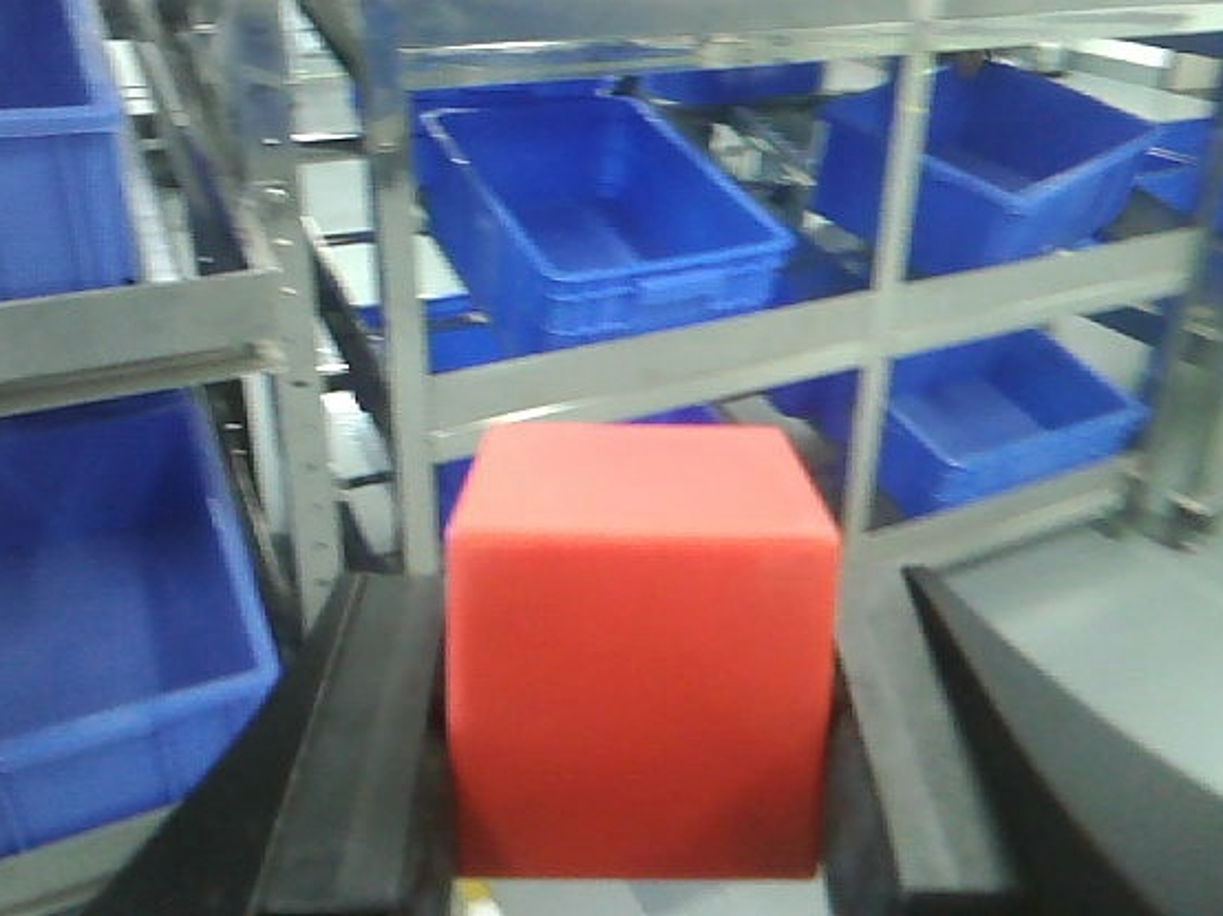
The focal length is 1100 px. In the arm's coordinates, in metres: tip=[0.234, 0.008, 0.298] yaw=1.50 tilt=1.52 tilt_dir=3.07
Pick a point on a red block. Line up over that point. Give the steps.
Red block: at (643, 652)
Spot straight below the gripper: (626, 625)
Gap right in the image ≈ 0.002 m
Gap up in the image ≈ -0.014 m
Image right, in the arm's axes = (cos(yaw), sin(yaw)) = (cos(1.50), sin(1.50)) = (0.071, 0.997)
Image up, in the arm's axes = (-sin(yaw), cos(yaw)) = (-0.997, 0.071)
Move = gap right · image right + gap up · image up = 0.002 · (0.071, 0.997) + (-0.014) · (-0.997, 0.071) = (0.014, 0.001) m
Target = tip + move = (0.234, 0.008) + (0.014, 0.001) = (0.248, 0.009) m
Distance to move = √(0.014² + 0.001²) = 0.014 m
Already lined up (within 0.02 m)? 0.014 < 0.02, so yes
